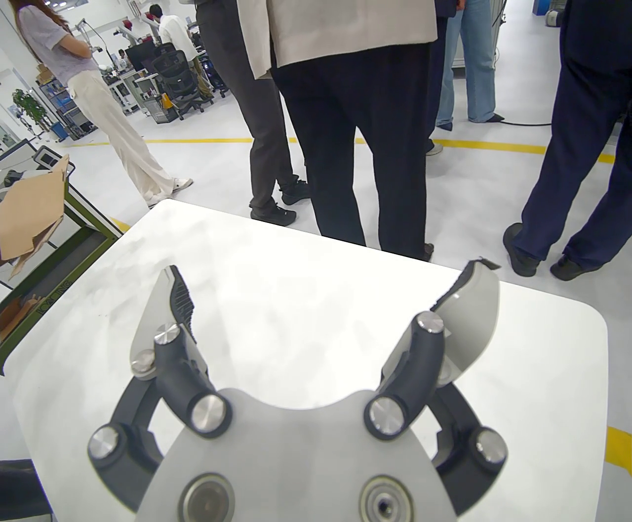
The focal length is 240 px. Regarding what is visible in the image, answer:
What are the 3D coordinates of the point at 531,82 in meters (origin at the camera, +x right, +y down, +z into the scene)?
(2.073, -1.549, 1.919)

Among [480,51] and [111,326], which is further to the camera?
[480,51]

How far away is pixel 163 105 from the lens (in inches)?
129.16

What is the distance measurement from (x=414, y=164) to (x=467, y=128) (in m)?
1.570

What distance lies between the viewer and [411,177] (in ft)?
2.083

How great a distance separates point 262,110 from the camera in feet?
3.454

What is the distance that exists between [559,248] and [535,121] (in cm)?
122.5

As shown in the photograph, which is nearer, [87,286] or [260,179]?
[87,286]

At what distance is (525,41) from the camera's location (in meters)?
2.625

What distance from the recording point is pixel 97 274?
58.3 centimetres

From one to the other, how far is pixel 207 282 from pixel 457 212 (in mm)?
1265

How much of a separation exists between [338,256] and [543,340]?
12.26 inches

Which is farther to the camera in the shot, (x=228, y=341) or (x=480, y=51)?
(x=480, y=51)

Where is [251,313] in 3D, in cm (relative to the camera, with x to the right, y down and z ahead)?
(-9.9, 10.9, 40.8)

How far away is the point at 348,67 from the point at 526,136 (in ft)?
5.737

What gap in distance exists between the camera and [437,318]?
0.077m

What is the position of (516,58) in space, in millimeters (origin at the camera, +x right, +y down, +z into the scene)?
(2355, -2145, 2318)

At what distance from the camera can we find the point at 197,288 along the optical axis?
18.66 inches

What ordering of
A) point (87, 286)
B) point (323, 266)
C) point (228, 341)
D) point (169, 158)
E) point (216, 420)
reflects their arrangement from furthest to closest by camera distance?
1. point (169, 158)
2. point (87, 286)
3. point (323, 266)
4. point (228, 341)
5. point (216, 420)

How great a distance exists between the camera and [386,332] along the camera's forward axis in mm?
329

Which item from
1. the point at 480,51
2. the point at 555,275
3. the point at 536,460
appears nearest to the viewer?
the point at 536,460

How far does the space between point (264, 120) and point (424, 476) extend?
1.246m

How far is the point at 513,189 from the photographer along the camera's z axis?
121.3 centimetres
